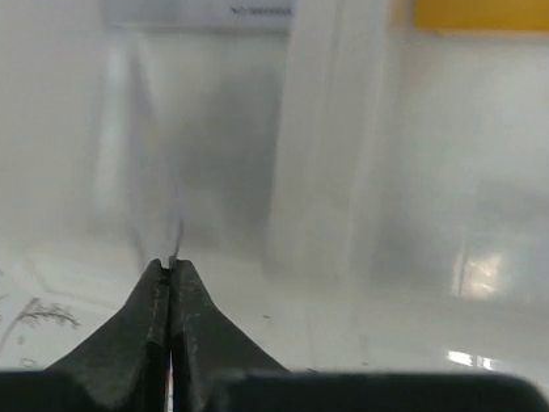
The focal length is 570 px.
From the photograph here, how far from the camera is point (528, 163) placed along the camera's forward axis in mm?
201

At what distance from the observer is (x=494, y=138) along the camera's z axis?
20.3 centimetres

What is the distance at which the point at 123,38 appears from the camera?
0.234 metres

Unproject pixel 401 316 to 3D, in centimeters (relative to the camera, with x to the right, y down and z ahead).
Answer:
(4.4, 4.0, 21.4)

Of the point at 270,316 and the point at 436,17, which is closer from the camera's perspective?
the point at 436,17

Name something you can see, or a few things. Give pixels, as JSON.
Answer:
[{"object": "white tray", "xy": [347, 146]}]

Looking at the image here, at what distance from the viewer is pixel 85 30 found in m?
0.238

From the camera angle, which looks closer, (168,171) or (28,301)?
(168,171)

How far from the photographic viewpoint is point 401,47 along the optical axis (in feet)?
0.685

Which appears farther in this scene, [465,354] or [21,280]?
[21,280]

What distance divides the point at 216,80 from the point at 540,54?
11.0cm

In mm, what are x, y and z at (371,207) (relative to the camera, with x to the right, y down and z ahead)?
(34, 1, 214)

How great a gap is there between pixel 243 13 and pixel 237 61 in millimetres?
18

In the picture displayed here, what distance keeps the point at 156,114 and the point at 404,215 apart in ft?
0.343

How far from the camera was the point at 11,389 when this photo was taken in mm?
31

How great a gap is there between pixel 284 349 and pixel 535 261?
9.1 centimetres

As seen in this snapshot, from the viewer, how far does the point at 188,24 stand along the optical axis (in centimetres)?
22.5

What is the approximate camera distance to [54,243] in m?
0.245
